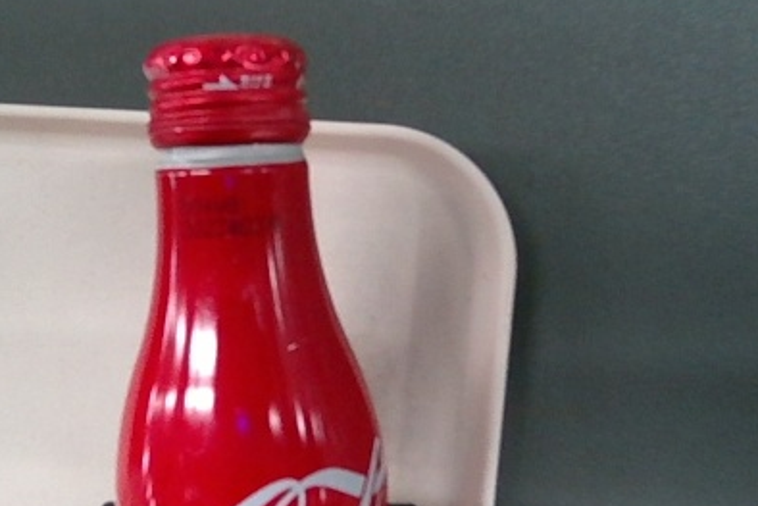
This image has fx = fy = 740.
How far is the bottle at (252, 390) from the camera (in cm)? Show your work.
True size: about 3.9 cm
Endpoints: (129, 390), (364, 390)
Apparent size = 364 - 129 = 235 px
Distance from the camera = focal length * true size / apparent size = 740 * 3.9 / 235 = 12.3 cm
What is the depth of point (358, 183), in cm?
20.4
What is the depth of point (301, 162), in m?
0.12
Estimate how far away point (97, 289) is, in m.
0.21
